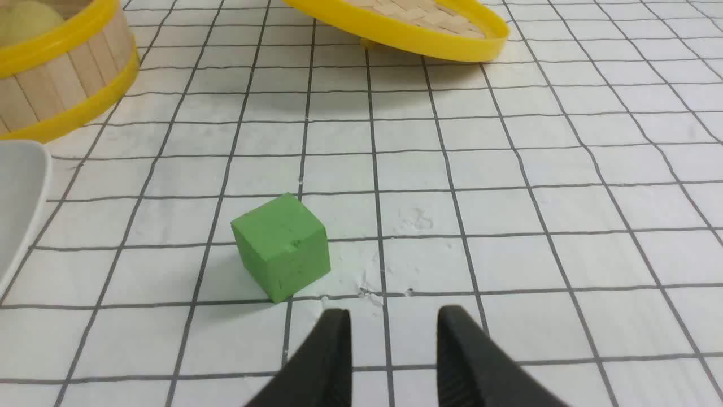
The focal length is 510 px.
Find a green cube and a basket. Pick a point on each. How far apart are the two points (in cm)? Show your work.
Green cube: at (281, 246), depth: about 23.9 cm
Basket: at (62, 74), depth: about 34.8 cm
Offset across the image: about 20.0 cm
Depth offset = 34.8 - 23.9 = 10.9 cm
Distance = sqrt(offset across the image^2 + depth offset^2) = sqrt(20.0^2 + 10.9^2) = 22.8 cm
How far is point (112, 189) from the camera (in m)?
0.32
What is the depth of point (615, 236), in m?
0.29
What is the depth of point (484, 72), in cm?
42.5
